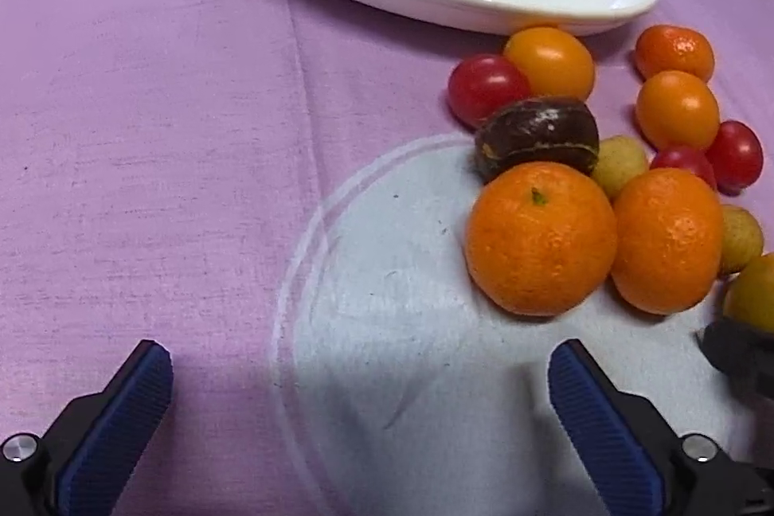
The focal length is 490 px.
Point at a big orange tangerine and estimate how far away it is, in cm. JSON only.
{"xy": [541, 237], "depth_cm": 11.7}
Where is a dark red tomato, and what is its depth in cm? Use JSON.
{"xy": [487, 83], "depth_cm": 16.1}
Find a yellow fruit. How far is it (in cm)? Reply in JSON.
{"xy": [744, 237], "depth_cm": 13.6}
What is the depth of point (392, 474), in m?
0.110
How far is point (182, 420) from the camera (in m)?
0.112
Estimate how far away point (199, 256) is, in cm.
13.9
